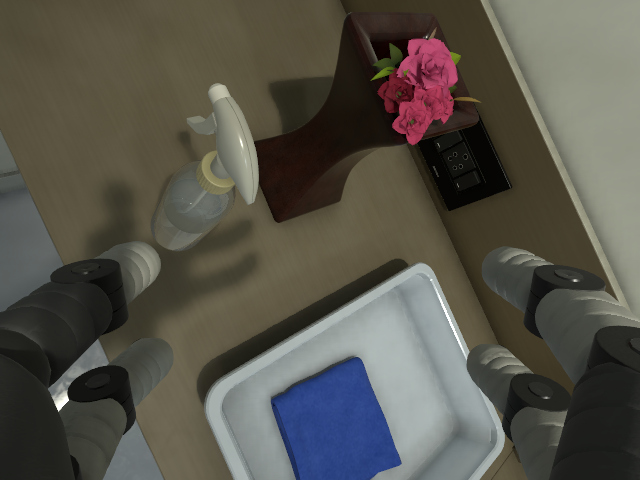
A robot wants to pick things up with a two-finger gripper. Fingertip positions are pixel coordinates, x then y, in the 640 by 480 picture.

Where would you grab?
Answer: [[188, 164], [259, 134]]

